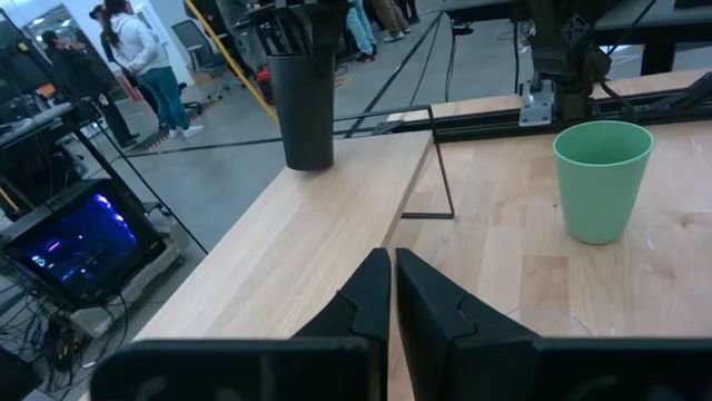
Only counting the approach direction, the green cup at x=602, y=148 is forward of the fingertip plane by 29.8 cm.
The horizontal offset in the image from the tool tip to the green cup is 26.0 cm right.
